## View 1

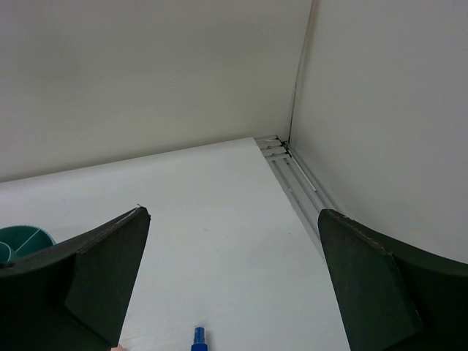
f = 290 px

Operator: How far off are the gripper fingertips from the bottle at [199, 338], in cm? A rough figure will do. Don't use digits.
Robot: Thirty-one centimetres
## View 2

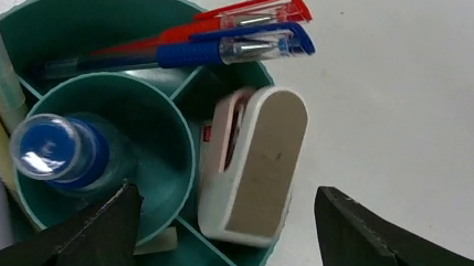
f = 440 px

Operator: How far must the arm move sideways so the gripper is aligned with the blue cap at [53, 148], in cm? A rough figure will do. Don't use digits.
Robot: Left: four centimetres
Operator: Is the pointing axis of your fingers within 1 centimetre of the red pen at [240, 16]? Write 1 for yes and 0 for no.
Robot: 0
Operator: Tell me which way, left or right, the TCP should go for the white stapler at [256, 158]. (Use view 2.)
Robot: Right
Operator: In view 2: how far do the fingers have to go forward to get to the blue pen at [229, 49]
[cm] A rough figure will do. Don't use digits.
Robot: Five centimetres
